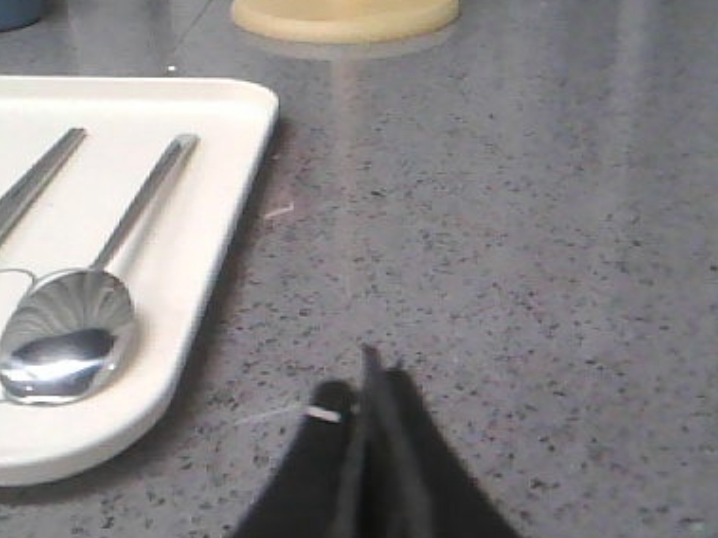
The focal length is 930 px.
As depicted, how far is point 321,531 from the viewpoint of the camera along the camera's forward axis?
8.1cm

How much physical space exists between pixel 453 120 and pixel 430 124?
1.2cm

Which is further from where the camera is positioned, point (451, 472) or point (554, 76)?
point (554, 76)

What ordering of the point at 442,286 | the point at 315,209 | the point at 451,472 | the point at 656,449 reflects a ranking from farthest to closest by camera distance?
the point at 315,209, the point at 442,286, the point at 656,449, the point at 451,472

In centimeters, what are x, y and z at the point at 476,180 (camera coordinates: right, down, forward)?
(4.8, -3.6, 37.5)

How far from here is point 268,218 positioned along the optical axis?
13.73 inches

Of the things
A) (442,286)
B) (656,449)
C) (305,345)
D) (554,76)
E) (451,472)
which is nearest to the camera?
(451,472)

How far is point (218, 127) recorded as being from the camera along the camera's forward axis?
425 mm

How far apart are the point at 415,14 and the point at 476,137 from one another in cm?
17.7

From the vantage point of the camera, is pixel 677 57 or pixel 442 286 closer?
pixel 442 286

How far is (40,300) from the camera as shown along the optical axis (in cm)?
27.7

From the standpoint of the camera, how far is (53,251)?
0.328 m

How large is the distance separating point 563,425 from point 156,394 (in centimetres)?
10.4

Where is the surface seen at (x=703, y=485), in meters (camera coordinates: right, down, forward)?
(0.081, 0.051, 0.227)

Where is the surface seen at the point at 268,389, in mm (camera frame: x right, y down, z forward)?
(-25, 33, 260)

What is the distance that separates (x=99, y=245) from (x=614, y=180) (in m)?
0.201

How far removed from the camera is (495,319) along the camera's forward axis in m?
0.288

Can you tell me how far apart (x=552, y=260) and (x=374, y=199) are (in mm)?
77

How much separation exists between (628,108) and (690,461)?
0.247 metres

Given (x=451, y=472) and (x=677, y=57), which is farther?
(x=677, y=57)

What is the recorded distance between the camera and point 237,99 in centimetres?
43.9

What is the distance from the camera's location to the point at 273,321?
0.950ft

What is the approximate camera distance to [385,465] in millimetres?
92
